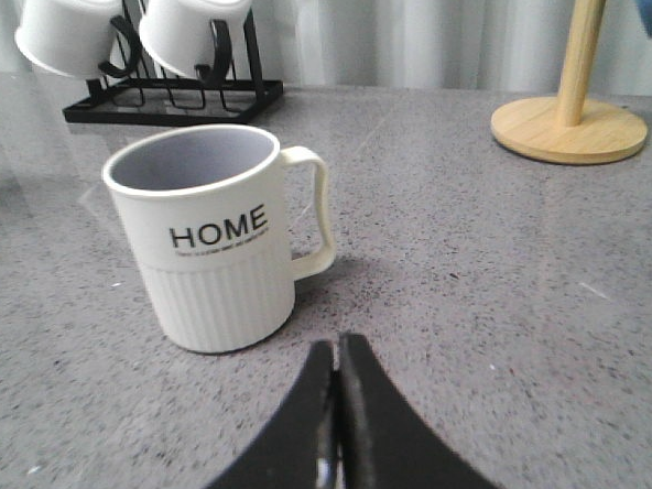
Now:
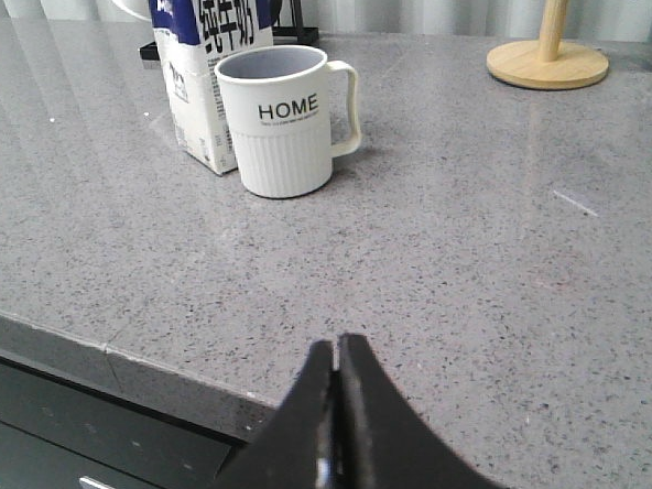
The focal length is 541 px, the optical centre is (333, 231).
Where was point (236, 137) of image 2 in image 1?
[144, 269]
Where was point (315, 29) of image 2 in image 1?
[278, 82]
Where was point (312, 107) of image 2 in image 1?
[257, 224]
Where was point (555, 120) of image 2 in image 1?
[596, 211]
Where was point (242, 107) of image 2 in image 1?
[149, 231]
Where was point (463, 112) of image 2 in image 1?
[470, 198]
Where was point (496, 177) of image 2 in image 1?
[534, 312]
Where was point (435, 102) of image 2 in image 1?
[431, 183]
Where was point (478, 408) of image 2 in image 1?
out of view
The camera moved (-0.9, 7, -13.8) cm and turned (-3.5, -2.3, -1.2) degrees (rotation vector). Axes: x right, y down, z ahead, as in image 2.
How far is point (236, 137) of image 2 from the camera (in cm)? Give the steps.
Match in image 1: (144, 269)
Lens distortion: small
Corrected for the turn = (144, 269) rotated by (3.5, 2.3, 1.2) degrees = (168, 232)
Disparity in y = 232 - 137 = 95 px
Pixels from centre = 232 - 231 = 1 px
Depth = (focal length * move down - pixels from centre * move ahead) / disparity = (541 * 7 - 1 * (-13.8)) / 95 = (3787 - (-13.8)) / 95 = 3800.8 / 95 = 40.0 cm
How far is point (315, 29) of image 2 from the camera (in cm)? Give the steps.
Match in image 1: (278, 82)
Lens distortion: small
Corrected for the turn = (278, 82) rotated by (3.5, 2.3, 1.2) degrees = (303, 45)
Disparity in y = 45 - 29 = 16 px
Pixels from centre = 45 - 231 = -186 px
Depth = (focal length * move down - pixels from centre * move ahead) / disparity = (541 * 7 - (-186) * (-13.8)) / 16 = (3787 - 2566.8) / 16 = 1220.2 / 16 = 76.3 cm
